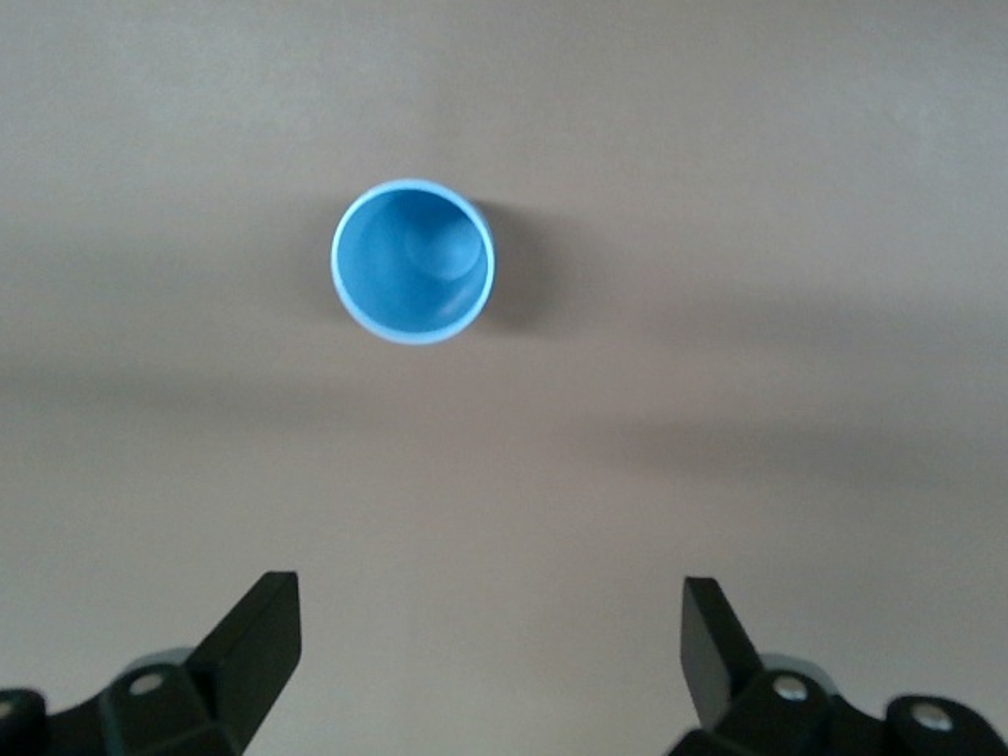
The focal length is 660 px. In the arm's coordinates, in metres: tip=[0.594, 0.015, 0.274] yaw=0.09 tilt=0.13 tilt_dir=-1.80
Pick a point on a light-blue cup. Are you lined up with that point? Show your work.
Light-blue cup: at (412, 246)
Going straight down, the gripper lands at: (535, 341)
Gap right in the picture ≈ -0.079 m
Gap up in the picture ≈ 0.063 m
Picture right, in the arm's axes = (cos(yaw), sin(yaw)) = (cos(0.09), sin(0.09)) = (0.996, 0.090)
Picture up, in the arm's axes = (-sin(yaw), cos(yaw)) = (-0.090, 0.996)
Move = gap right * picture right + gap up * picture up = -0.079 * (0.996, 0.090) + 0.063 * (-0.090, 0.996) = (-0.084, 0.056) m
Target = tip + move = (0.594, 0.015) + (-0.084, 0.056) = (0.510, 0.071) m
Distance to move = sqrt((-0.084)^2 + 0.056^2) = 0.101 m
Lined up (within 0.02 m)? 0.101 >= 0.02, so no
